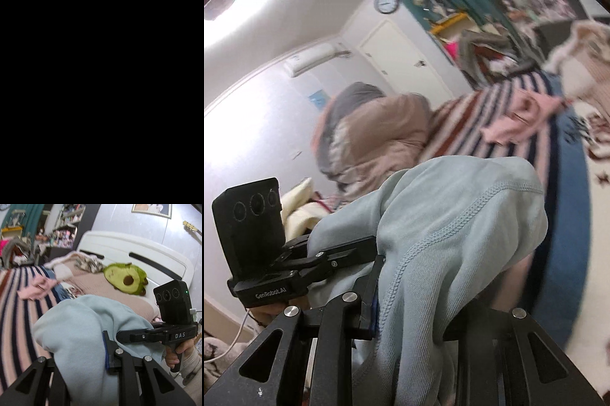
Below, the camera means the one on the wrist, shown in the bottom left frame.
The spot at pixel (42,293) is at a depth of 51 centimeters.
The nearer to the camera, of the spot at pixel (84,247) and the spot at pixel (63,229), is the spot at pixel (84,247).
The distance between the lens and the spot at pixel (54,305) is 47 centimeters.
